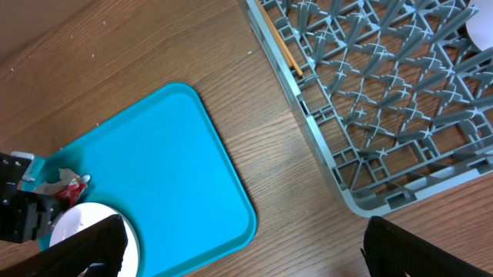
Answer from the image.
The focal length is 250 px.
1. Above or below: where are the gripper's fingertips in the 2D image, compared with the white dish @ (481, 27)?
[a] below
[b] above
[a] below
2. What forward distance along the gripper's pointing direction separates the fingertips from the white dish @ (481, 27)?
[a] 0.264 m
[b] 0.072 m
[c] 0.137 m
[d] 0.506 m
[a] 0.264 m
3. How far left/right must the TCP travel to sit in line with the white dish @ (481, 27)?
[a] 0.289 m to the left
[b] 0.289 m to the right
[b] 0.289 m to the right
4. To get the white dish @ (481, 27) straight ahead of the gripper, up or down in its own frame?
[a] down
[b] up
[b] up
